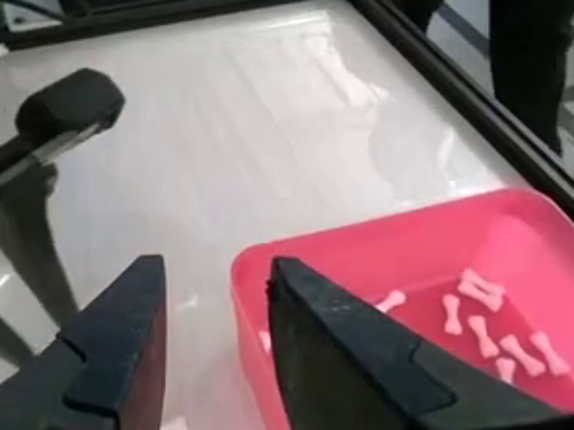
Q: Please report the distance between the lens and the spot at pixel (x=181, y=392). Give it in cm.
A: 33.9 cm.
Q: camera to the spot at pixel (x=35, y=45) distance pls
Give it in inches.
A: 21.3 in.
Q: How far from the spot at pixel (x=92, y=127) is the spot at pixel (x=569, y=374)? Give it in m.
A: 0.282 m.
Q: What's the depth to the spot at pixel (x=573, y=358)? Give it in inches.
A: 14.7 in.
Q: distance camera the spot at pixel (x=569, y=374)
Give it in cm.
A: 37.2 cm.
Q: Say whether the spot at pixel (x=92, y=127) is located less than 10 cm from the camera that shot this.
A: No.
